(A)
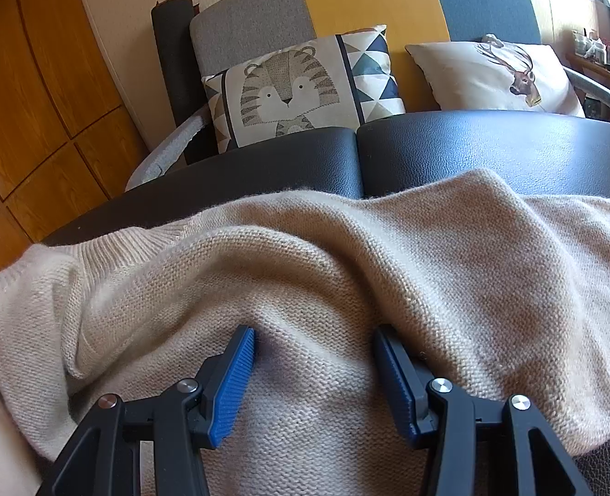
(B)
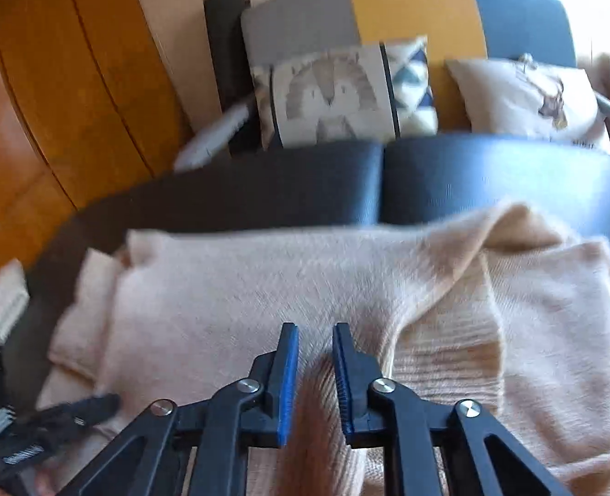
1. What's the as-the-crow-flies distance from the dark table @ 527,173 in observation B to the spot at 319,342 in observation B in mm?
286 millimeters
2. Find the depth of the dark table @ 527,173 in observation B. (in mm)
233 millimeters
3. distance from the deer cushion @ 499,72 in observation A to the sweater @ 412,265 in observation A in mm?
718 millimeters
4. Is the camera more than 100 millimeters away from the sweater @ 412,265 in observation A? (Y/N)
Y
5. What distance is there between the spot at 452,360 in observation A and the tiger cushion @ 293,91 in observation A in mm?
697 millimeters
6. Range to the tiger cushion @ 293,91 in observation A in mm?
630 millimeters
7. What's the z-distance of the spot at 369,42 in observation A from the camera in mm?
566 millimeters
